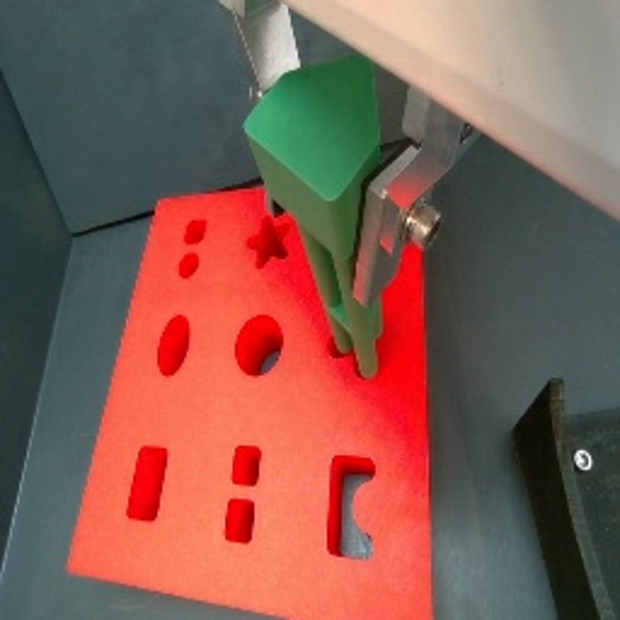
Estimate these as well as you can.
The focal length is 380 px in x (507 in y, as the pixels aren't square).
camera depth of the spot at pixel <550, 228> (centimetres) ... 29.9
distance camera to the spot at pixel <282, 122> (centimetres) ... 11.7
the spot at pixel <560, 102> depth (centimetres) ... 6.4
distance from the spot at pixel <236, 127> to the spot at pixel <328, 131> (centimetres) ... 28.8
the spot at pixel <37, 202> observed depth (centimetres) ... 40.0
